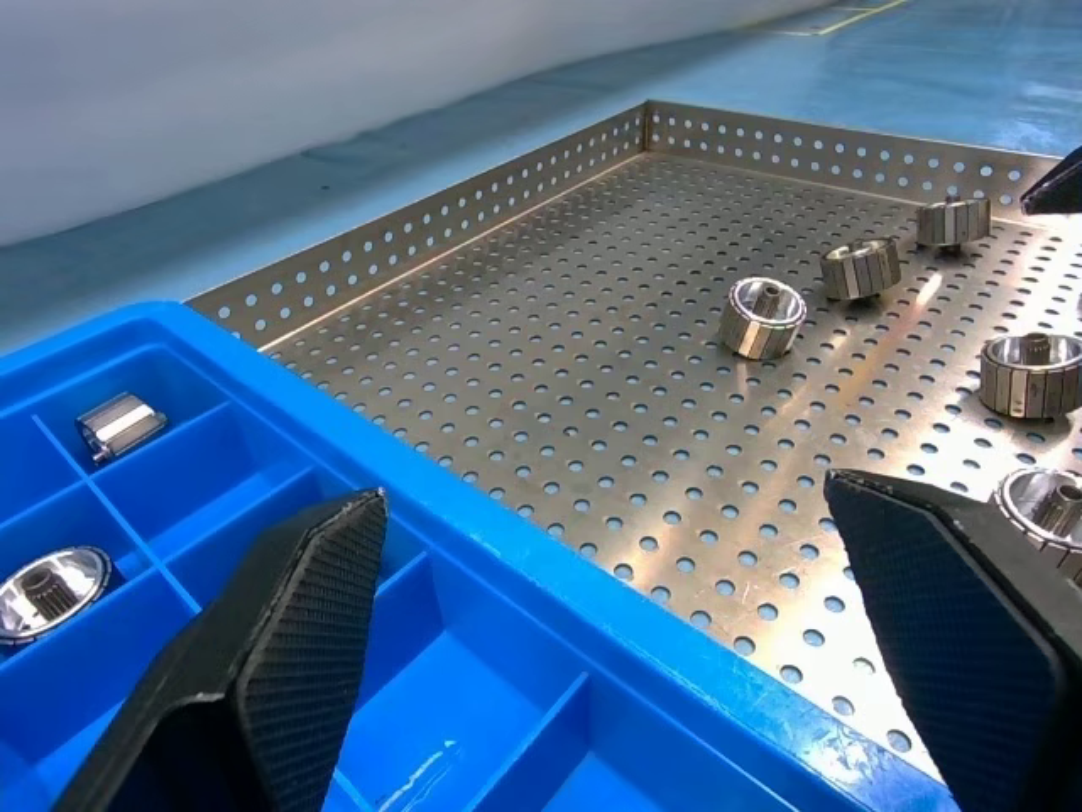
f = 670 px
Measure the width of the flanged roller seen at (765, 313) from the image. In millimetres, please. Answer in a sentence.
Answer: The breadth of the flanged roller seen at (765, 313) is about 33 millimetres.
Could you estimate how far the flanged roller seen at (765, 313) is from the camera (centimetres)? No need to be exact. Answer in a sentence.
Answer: The flanged roller seen at (765, 313) is at a depth of 32 centimetres.
